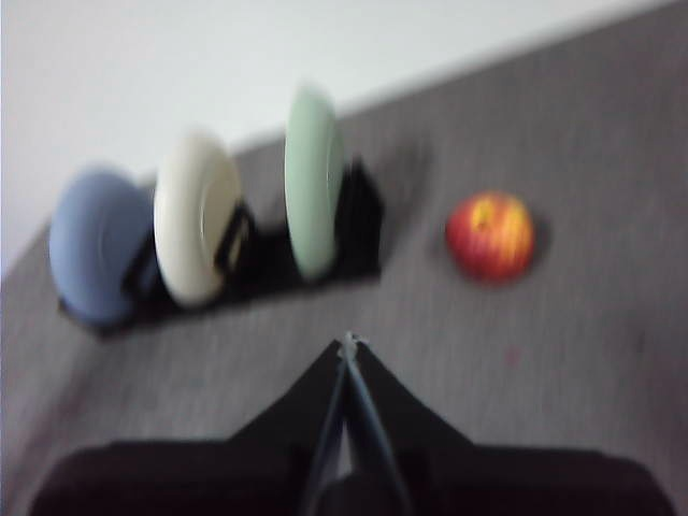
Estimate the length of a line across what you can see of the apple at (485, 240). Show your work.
True span ≈ 7.0 cm
Edge pixels: (454, 256), (530, 218)
Apparent span = √((530 - 454)² + (256 - 218)²) = 85 px
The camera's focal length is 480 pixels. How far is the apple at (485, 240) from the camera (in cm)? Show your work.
Distance from the camera = focal length · true span / apparent span = 480 · 7.0 / 85 = 39.5 cm
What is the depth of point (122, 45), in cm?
77.9
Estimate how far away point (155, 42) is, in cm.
76.9
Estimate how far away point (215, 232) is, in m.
0.519
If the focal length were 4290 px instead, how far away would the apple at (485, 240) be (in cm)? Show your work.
Distance from the camera = focal length · true span / apparent span = 4290 · 7.0 / 85 = 353.3 cm
